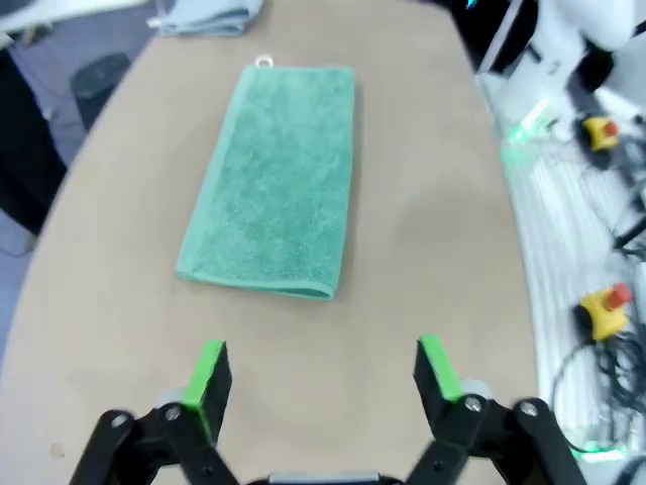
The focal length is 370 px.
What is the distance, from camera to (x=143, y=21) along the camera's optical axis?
2097mm

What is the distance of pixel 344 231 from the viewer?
39.4 centimetres

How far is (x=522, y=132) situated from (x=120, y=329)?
0.82 meters

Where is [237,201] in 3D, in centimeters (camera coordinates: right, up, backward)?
(-9.4, 5.3, -40.3)

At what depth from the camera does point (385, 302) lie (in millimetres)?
366

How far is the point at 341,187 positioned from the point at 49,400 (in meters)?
0.40

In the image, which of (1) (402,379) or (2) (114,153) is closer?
(1) (402,379)

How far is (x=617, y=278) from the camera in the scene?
0.58m

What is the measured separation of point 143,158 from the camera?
1.387 feet

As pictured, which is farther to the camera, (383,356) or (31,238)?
(31,238)

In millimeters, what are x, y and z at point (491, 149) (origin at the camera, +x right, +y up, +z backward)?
(252, 148, -491)

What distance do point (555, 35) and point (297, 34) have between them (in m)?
0.51

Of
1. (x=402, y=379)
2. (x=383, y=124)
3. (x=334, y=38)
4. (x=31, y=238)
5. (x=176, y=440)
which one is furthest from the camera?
(x=31, y=238)

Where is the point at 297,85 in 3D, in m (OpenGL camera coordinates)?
(-0.035, 0.241, -0.504)

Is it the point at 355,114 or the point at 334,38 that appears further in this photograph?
the point at 334,38

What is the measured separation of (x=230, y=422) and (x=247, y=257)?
166 mm

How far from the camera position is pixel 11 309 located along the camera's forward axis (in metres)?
1.11

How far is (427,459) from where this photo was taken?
0.08 meters

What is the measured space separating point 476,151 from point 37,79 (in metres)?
2.74

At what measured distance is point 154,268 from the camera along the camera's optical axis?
1.176 feet

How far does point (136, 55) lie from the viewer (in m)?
1.89

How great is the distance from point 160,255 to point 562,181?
0.78 metres

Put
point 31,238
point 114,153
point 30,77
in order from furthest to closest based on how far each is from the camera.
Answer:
point 30,77 → point 31,238 → point 114,153
